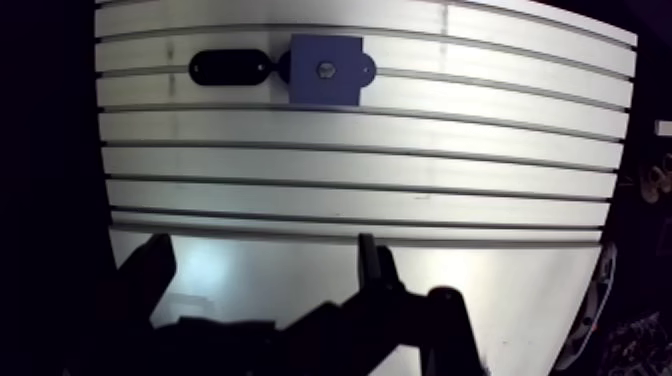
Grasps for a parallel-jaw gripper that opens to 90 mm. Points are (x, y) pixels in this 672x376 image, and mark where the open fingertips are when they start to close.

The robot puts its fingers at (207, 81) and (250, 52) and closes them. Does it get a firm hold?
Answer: No

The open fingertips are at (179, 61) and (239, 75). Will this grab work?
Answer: No

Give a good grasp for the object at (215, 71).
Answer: [[227, 93], [229, 40]]

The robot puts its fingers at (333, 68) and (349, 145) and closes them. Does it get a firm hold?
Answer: No

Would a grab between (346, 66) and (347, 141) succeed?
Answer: No

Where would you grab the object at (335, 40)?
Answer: [[335, 108], [337, 29]]

